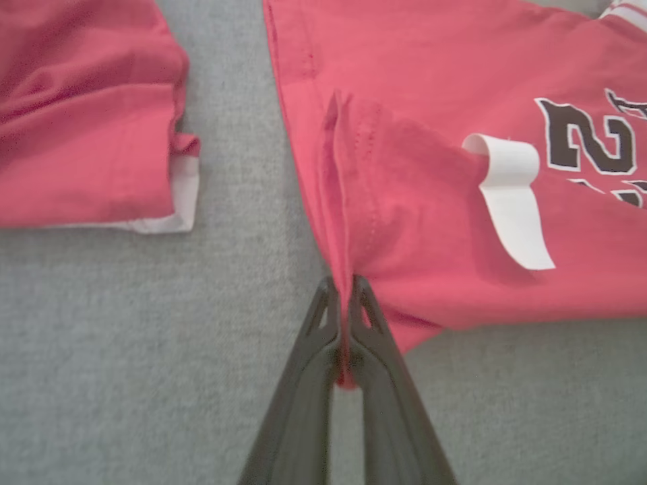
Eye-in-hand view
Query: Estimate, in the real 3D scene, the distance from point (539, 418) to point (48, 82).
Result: Straight line: 23.7 cm.
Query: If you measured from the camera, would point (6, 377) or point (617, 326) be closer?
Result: Point (6, 377) is closer.
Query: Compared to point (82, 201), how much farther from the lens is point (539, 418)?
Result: Around 2.9 cm deeper.
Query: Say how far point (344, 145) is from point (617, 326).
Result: My estimate is 16.9 cm.
